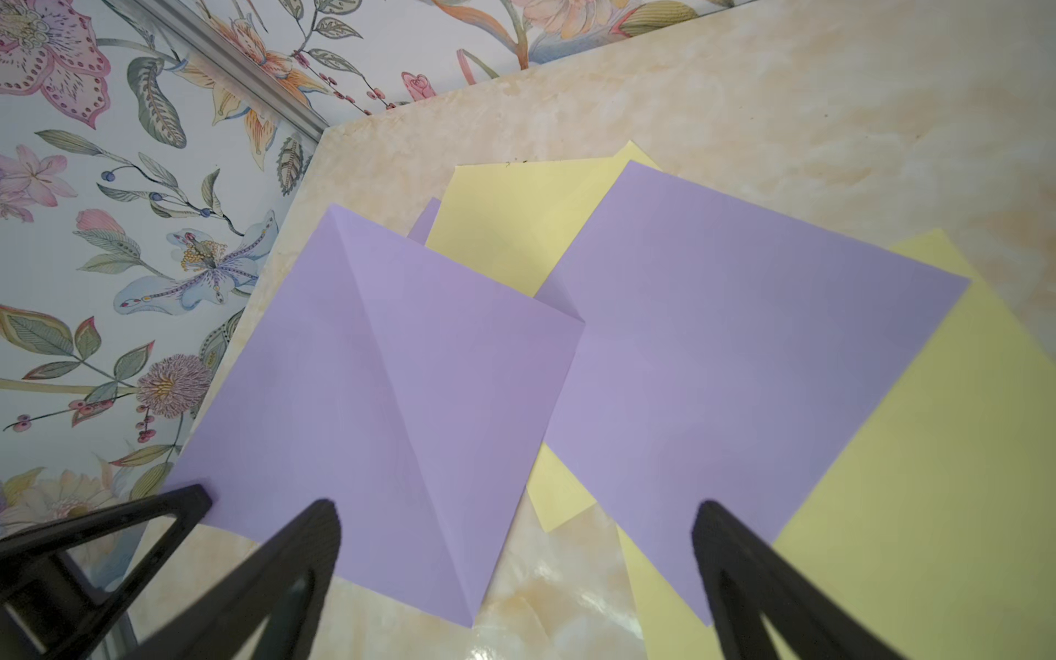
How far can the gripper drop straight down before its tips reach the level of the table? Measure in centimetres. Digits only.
14.8
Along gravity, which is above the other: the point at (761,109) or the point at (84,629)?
point at (84,629)
